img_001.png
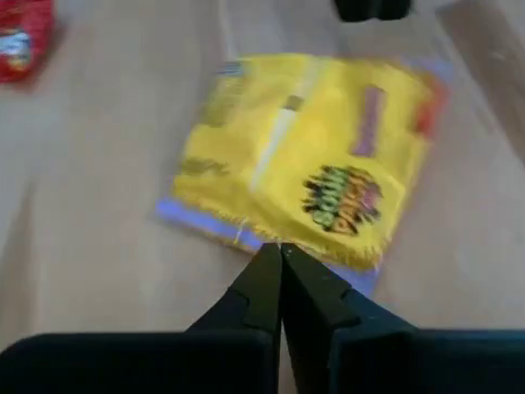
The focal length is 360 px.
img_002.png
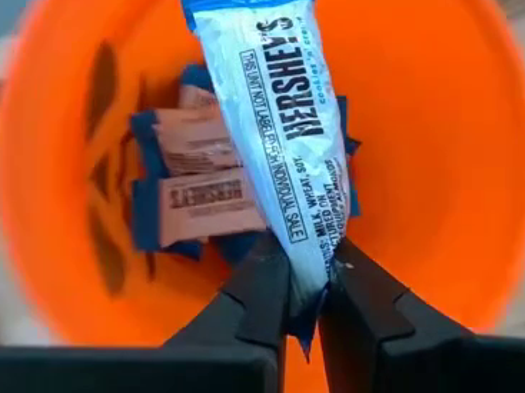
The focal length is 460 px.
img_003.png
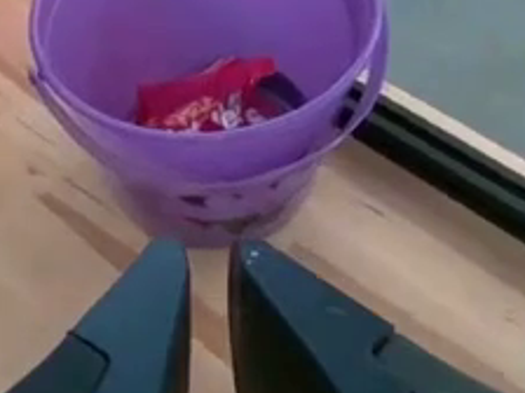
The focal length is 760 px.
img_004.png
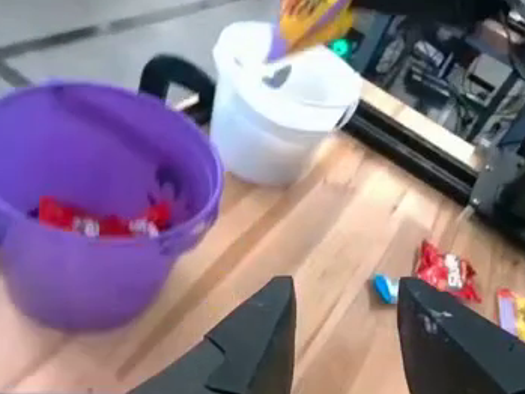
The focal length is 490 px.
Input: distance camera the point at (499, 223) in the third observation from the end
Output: 5.2 inches
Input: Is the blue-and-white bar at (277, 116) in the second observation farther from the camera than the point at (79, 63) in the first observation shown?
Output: no
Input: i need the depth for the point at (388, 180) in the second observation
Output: 7.4 inches
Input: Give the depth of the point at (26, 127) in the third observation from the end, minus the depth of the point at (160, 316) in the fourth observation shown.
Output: -9.6 inches
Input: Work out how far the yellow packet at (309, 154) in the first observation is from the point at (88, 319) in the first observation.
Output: 3.9 inches
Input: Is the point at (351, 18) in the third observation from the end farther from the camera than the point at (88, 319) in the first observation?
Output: yes
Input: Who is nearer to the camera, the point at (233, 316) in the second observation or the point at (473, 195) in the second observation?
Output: the point at (233, 316) in the second observation
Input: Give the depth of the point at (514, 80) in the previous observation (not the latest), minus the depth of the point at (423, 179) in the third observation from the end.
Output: 55.1 inches
